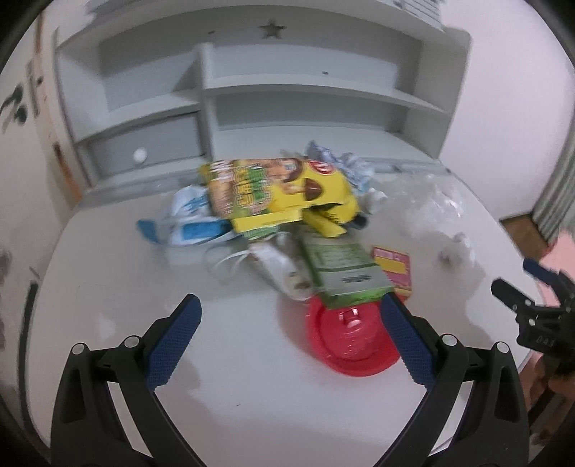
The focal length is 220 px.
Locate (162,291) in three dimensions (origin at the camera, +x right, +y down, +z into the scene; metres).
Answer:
(-0.125, 0.056, 0.191)

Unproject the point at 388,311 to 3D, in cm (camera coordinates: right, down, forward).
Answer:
(4.9, 3.6, 9.4)

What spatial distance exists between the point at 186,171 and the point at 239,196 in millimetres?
211

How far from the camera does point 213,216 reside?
0.192 m

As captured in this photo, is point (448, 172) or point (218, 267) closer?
point (218, 267)

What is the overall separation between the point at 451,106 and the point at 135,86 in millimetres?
669

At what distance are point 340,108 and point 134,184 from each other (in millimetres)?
458

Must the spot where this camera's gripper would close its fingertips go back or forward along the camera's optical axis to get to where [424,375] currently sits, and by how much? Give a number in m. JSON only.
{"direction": "back", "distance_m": 0.074}

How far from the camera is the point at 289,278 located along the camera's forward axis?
0.193 meters

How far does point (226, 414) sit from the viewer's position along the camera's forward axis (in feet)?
0.391

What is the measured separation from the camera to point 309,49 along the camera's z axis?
32.4 cm

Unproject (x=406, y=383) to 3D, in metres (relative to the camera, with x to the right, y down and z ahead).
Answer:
(0.095, 0.118, 0.129)

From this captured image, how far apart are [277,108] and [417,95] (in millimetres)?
360

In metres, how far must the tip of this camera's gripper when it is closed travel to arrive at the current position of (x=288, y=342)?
0.058

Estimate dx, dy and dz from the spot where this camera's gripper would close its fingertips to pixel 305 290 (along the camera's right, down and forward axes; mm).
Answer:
(15, 12, 54)

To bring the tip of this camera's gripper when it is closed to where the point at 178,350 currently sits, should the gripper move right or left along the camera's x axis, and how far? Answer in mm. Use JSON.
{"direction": "left", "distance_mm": 46}

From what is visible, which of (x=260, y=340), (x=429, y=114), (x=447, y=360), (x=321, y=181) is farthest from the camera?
(x=429, y=114)

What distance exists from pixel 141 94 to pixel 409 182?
53.4cm

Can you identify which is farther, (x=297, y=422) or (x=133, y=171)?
(x=133, y=171)

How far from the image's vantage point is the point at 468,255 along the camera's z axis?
0.207m

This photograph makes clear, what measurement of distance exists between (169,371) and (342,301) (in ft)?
0.412

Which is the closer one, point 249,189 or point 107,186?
point 249,189

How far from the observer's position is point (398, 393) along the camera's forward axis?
124 mm

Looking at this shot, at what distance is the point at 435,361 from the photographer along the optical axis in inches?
2.16

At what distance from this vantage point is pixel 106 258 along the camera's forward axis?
0.219 m

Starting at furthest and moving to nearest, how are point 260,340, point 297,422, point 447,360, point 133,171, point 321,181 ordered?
point 133,171, point 321,181, point 260,340, point 297,422, point 447,360

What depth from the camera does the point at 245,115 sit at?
1.352 ft
